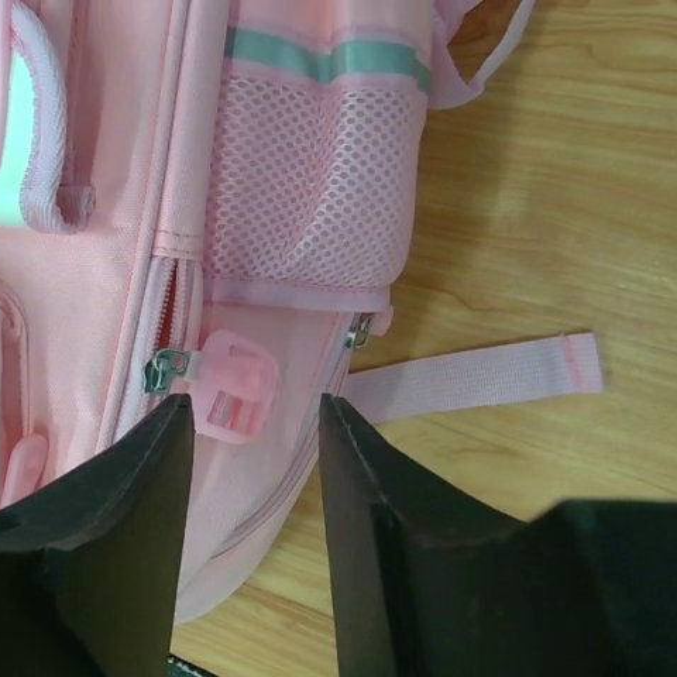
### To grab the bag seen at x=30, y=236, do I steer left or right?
Left

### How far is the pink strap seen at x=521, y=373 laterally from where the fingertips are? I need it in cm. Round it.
Right: 12 centimetres

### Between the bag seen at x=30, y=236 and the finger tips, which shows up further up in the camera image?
The bag seen at x=30, y=236

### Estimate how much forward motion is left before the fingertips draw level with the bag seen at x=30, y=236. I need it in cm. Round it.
6 centimetres

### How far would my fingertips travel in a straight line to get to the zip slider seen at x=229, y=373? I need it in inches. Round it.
2 inches

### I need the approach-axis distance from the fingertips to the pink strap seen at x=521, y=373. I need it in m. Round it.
0.08 metres

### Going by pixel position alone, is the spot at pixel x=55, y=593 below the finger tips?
Yes

